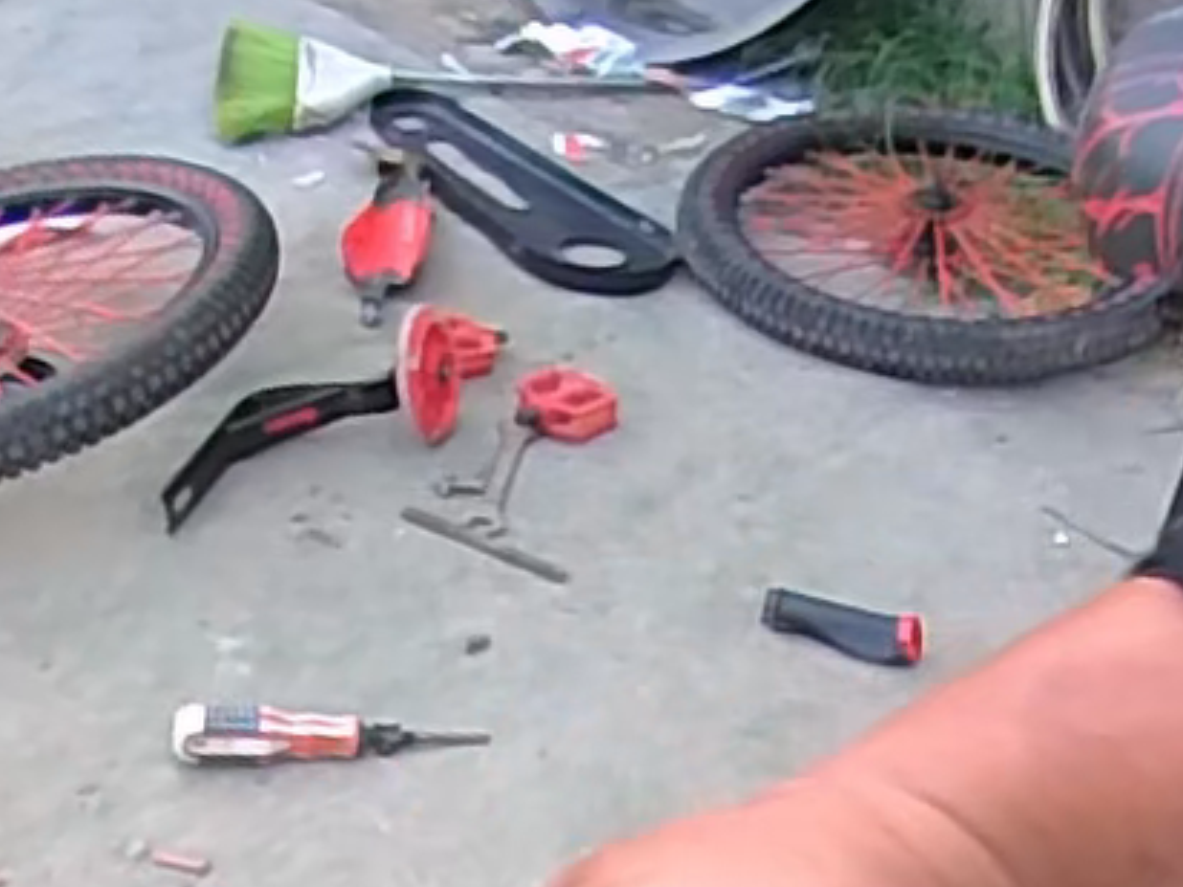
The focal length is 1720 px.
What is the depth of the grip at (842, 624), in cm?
117.3
